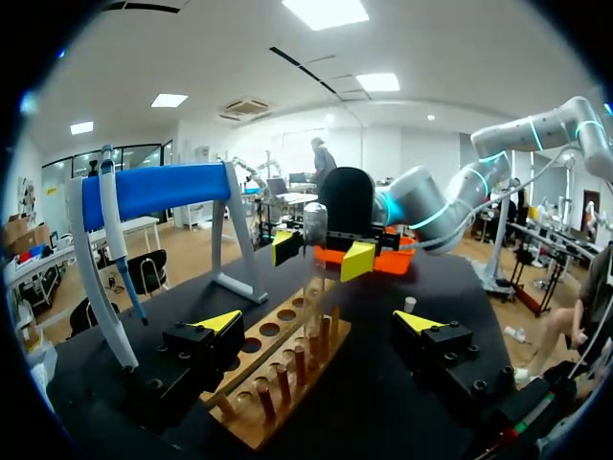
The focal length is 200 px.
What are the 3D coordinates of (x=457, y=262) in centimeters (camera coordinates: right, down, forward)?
(48.3, 7.5, 57.8)

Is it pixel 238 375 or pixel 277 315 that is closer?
pixel 238 375

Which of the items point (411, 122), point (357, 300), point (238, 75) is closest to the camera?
point (357, 300)

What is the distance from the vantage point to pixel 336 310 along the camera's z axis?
0.26 metres

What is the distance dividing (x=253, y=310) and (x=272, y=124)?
216.05 inches

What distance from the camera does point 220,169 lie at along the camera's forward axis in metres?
0.32

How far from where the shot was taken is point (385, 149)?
4683 millimetres

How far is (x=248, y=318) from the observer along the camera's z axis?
330 mm

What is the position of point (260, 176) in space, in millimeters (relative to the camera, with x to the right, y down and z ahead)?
(-823, -920, 2771)

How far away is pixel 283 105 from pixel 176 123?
256.7 cm

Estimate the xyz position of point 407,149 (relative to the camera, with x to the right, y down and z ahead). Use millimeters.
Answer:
(2293, -2312, 4425)

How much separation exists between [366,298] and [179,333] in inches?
14.86

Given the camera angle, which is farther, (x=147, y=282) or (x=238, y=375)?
(x=147, y=282)

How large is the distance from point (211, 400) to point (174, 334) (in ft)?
0.28

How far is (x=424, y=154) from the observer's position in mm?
4270

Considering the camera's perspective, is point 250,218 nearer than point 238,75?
No

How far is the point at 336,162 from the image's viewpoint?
5.36m

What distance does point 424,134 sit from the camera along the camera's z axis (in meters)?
4.11

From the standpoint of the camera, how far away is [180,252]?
8.792ft

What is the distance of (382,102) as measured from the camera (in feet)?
9.90

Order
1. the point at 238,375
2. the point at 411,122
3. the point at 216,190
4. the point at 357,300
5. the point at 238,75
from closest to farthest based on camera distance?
1. the point at 238,375
2. the point at 216,190
3. the point at 357,300
4. the point at 238,75
5. the point at 411,122

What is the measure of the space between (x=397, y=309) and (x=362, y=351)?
0.450ft

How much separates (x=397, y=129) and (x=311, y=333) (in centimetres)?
549.6
